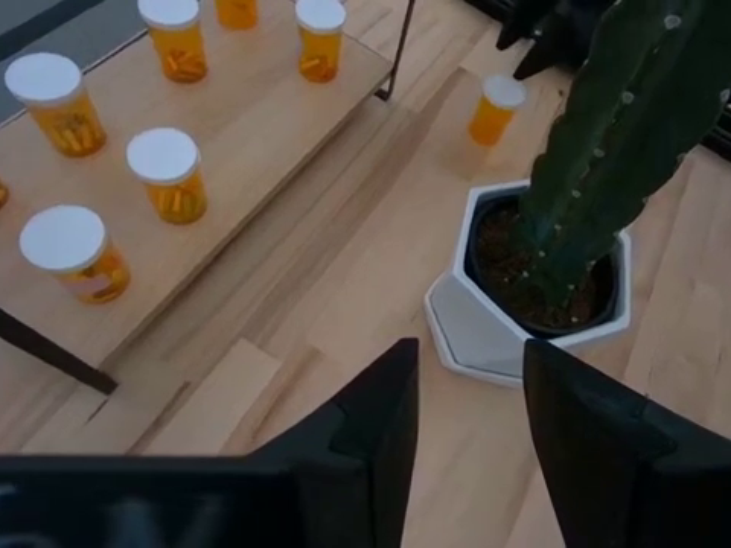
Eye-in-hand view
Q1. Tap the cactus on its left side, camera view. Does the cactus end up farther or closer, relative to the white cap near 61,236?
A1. farther

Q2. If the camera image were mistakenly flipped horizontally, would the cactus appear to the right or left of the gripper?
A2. left

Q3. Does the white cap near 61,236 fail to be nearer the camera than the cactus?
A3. yes

